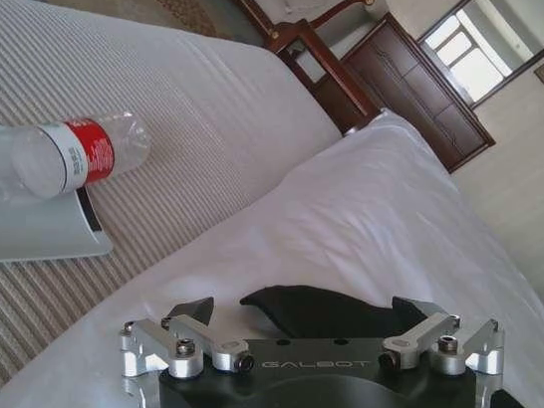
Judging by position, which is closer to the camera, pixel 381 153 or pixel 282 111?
pixel 381 153

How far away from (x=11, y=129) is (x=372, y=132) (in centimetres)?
95.3

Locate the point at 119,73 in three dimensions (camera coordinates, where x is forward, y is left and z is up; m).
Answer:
(0.603, 0.230, 0.197)

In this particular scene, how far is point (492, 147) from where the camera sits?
120.83 inches

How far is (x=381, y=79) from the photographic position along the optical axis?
278.8 centimetres

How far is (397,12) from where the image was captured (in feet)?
10.00

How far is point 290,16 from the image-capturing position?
267.2cm

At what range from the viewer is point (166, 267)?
321mm

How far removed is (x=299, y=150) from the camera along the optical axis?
0.97m

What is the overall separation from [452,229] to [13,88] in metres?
0.77

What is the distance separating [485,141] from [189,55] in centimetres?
246.2

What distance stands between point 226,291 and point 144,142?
0.783ft

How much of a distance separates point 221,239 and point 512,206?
338.4 cm

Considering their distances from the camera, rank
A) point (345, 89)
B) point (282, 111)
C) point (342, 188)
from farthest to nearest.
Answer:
point (345, 89) > point (282, 111) > point (342, 188)

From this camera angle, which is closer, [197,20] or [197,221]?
[197,221]

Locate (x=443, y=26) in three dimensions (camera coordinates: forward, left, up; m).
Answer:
(2.934, -1.287, 1.330)

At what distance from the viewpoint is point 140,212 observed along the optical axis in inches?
17.71

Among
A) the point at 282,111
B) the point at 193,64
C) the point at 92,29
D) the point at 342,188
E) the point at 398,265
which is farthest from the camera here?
the point at 282,111

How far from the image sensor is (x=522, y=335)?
2.289 ft

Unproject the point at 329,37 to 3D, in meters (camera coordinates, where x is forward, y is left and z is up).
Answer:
(2.878, -0.418, 1.210)

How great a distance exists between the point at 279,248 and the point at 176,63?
0.57m

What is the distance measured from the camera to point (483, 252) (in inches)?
35.11

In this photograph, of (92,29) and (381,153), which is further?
(381,153)
